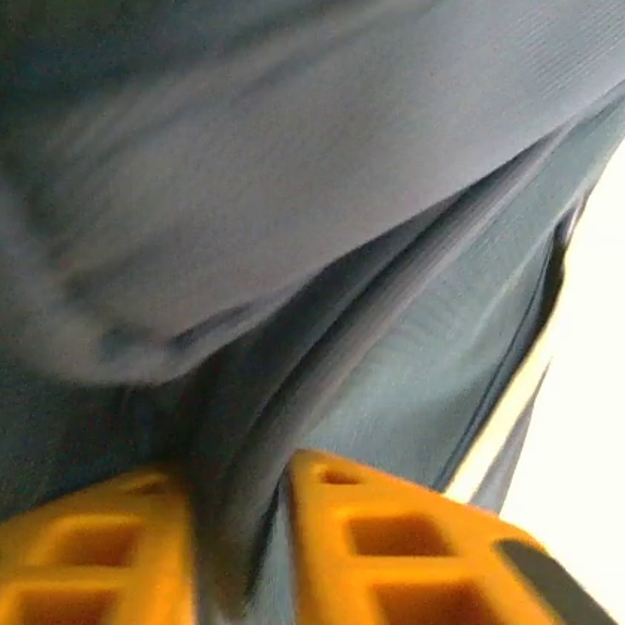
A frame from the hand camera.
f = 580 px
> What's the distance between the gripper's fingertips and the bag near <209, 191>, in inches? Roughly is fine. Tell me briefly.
The separation between the fingertips and the bag near <209, 191> measures 2 inches.
